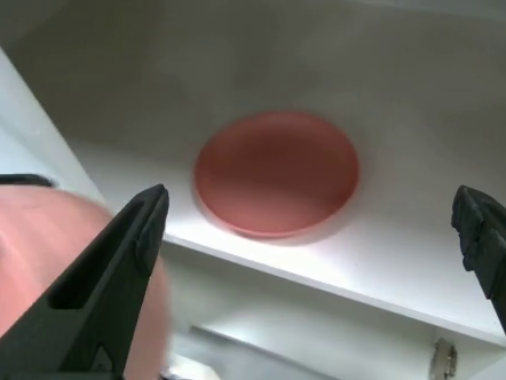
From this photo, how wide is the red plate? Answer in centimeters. 15.6 cm.
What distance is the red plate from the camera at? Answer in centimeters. 37.0 cm.
